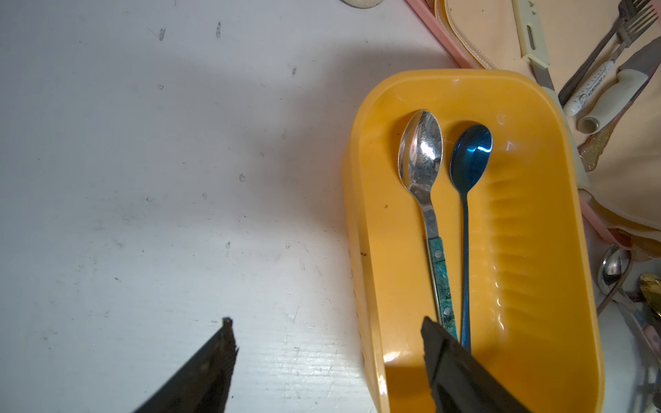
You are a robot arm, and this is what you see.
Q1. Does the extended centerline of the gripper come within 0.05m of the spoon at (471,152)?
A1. No.

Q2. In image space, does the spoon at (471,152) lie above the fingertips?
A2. Yes.

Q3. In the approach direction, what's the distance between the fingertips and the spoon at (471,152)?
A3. 130mm.

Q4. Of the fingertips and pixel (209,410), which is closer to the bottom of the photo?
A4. Pixel (209,410).

